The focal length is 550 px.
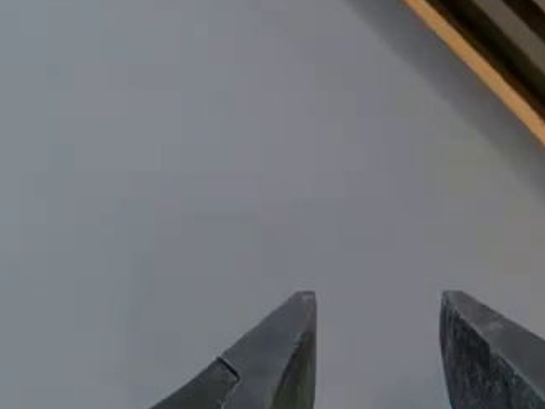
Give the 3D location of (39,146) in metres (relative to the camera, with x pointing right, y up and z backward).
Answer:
(-0.069, 0.017, -0.174)

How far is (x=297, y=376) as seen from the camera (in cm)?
7.9

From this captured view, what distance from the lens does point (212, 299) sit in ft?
0.546

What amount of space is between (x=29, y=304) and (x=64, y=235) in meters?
0.023

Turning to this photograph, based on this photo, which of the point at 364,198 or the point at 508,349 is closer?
the point at 508,349

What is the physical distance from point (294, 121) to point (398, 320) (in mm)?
69

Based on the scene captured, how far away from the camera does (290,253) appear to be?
0.166 metres

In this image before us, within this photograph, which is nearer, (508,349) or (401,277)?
(508,349)

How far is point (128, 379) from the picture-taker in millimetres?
166

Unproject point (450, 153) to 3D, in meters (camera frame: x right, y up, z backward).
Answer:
(0.055, 0.016, -0.165)

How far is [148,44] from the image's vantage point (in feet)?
0.573

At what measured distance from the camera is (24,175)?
174 mm

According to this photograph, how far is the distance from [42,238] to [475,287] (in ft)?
0.431

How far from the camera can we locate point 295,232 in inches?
6.55

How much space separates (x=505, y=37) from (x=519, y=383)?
12.3 centimetres

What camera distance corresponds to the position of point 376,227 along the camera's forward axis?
165 mm

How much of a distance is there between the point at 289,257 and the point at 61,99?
0.084 metres

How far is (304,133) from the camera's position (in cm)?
16.9

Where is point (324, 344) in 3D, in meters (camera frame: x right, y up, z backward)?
(0.016, -0.042, -0.163)

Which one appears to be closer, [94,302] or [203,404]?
[203,404]

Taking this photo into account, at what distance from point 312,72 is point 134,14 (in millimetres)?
57
